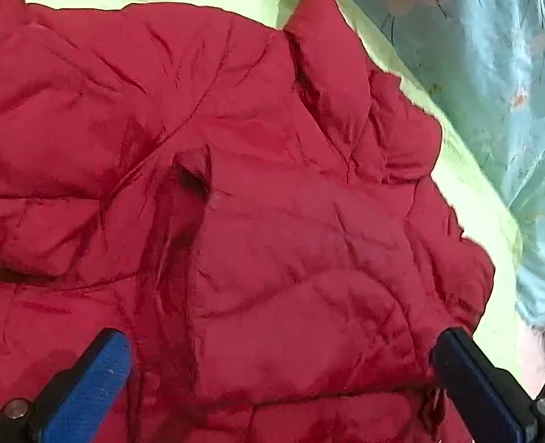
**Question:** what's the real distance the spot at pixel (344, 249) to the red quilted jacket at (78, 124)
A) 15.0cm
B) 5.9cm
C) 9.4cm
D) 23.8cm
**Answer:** A

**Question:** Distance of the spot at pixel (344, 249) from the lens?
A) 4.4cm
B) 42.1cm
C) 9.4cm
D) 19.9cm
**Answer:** D

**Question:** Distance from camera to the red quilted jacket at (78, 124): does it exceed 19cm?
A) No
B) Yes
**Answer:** A

